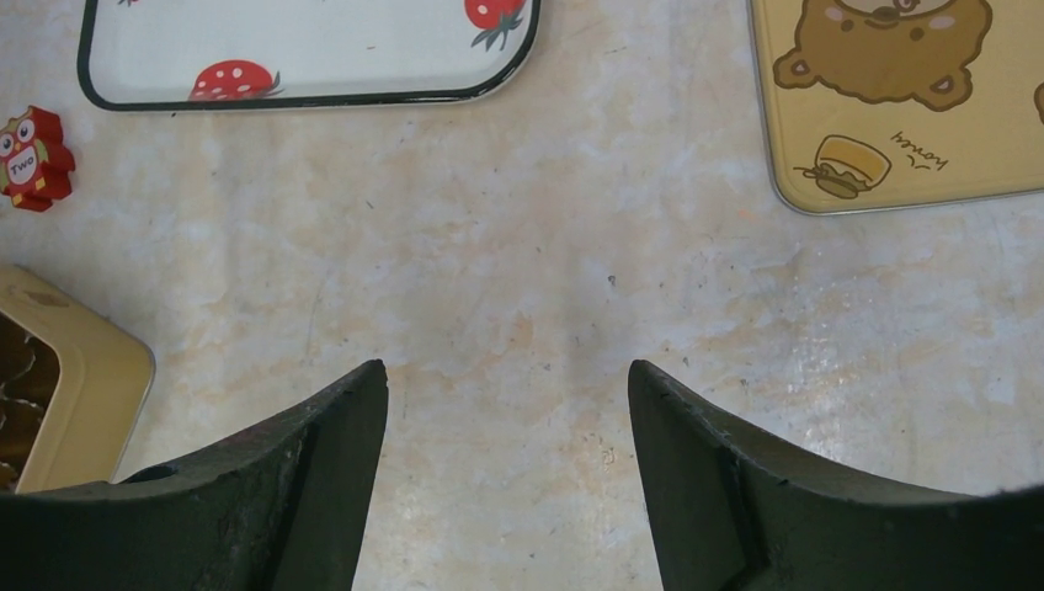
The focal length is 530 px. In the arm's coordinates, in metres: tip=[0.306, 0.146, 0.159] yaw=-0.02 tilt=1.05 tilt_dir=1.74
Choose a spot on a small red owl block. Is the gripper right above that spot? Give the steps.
Small red owl block: pixel (37, 163)
Spot straight below the gripper: (593, 377)
Error right in the image ≈ -0.407 m
Error up in the image ≈ 0.156 m
Image right, in the arm's axes = (cos(yaw), sin(yaw)) = (cos(-0.02), sin(-0.02)) = (1.000, -0.020)
Image up, in the arm's axes = (-sin(yaw), cos(yaw)) = (0.020, 1.000)
Move = error right * image right + error up * image up = -0.407 * (1.000, -0.020) + 0.156 * (0.020, 1.000) = (-0.404, 0.164) m
Goal = tip + move = (0.306, 0.146) + (-0.404, 0.164) = (-0.098, 0.310) m
Distance to move = sqrt((-0.404)^2 + 0.164^2) = 0.436 m
Lined up (within 0.02 m)? 0.436 >= 0.02, so no
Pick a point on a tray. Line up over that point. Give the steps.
Tray: pixel (175, 54)
Spot straight below the gripper: (593, 377)
Error right in the image ≈ -0.298 m
Error up in the image ≈ 0.231 m
Image right, in the arm's axes = (cos(yaw), sin(yaw)) = (cos(-0.02), sin(-0.02)) = (1.000, -0.020)
Image up, in the arm's axes = (-sin(yaw), cos(yaw)) = (0.020, 1.000)
Move = error right * image right + error up * image up = -0.298 * (1.000, -0.020) + 0.231 * (0.020, 1.000) = (-0.293, 0.237) m
Goal = tip + move = (0.306, 0.146) + (-0.293, 0.237) = (0.013, 0.383) m
Distance to move = sqrt((-0.293)^2 + 0.237^2) = 0.377 m
Lined up already (within 0.02 m)? 0.377 >= 0.02, so no
